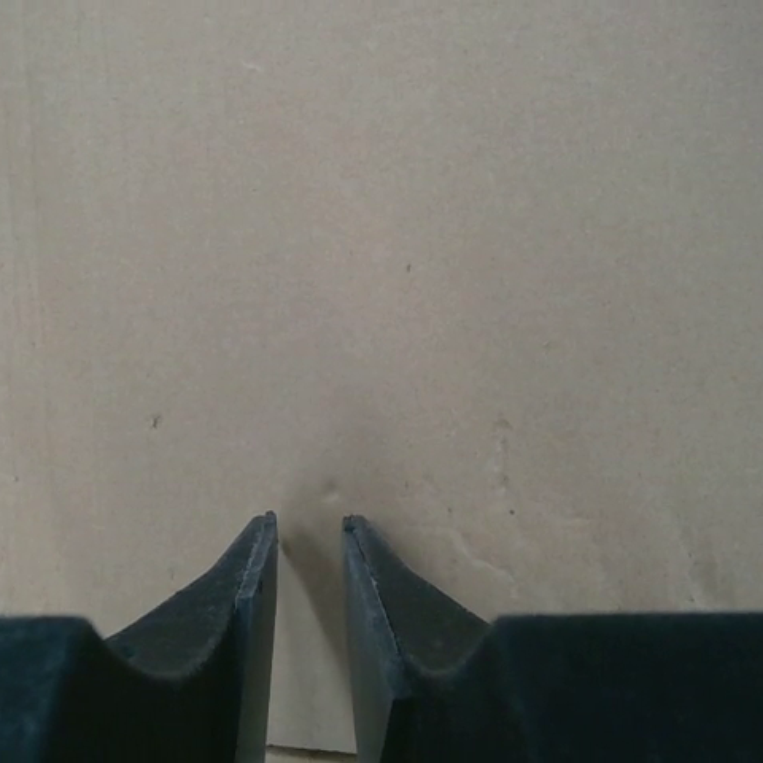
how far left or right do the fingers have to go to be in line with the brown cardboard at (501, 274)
Right: 3.9 cm
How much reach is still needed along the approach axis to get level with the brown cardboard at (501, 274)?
3.2 cm
